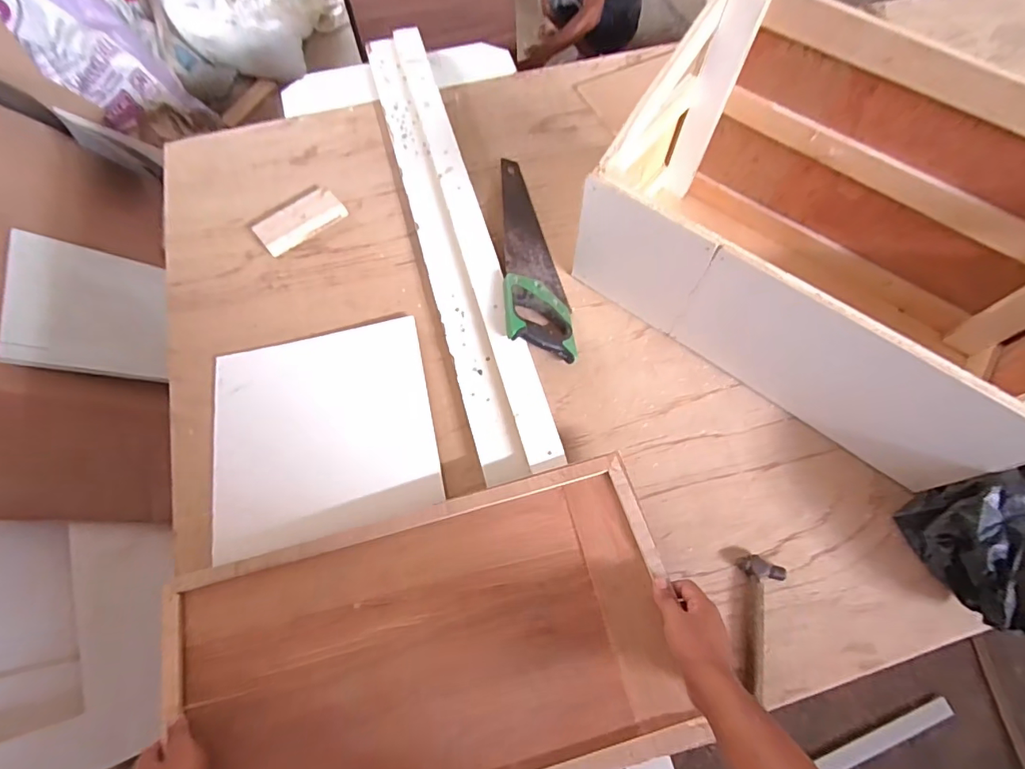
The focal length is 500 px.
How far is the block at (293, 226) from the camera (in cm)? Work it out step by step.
Edges: (261, 244), (337, 198)
Physical size ≈ 16.2 cm
Size in the image = √((337 - 261)² + (244 - 198)²) = 89 px
Depth = focal length · physical size / size in the image = 500 · 16.2 / 89 = 91.0 cm
